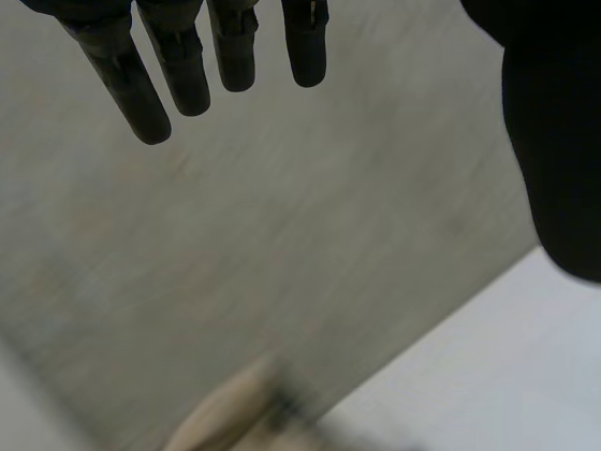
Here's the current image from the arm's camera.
**How far away does the spot at pixel x=404, y=198 sit from the point where this was shot?**
60.5 cm

**Where along the depth axis is the spot at pixel x=301, y=126, counting from the camera?**
58.4 cm

**How far is the spot at pixel x=453, y=125 from me, looking through this camera?**
60.8 cm

